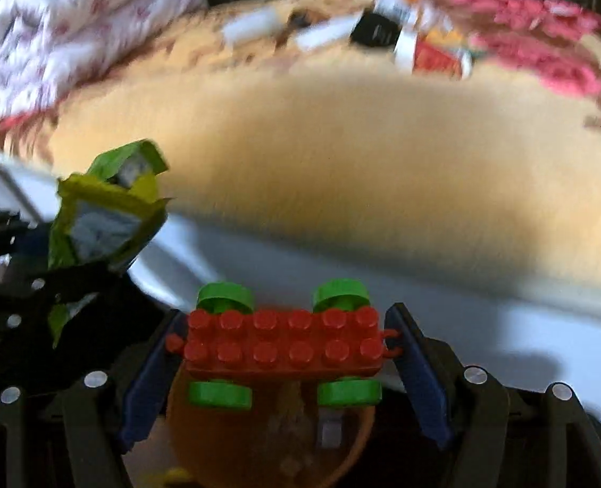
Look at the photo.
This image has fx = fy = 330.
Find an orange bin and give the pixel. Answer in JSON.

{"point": [274, 452]}

